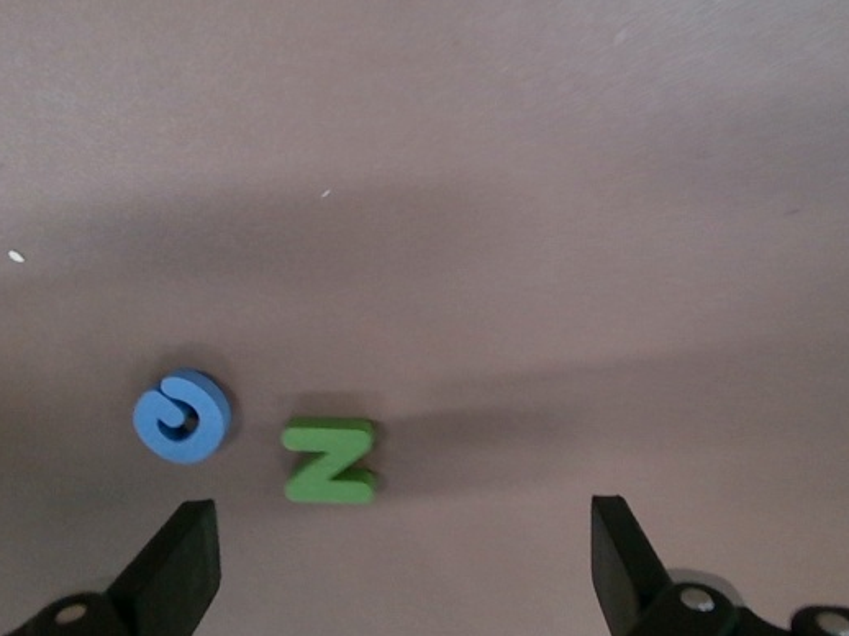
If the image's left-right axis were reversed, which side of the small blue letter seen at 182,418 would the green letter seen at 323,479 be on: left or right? left
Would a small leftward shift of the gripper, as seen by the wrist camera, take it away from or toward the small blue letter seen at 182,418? toward
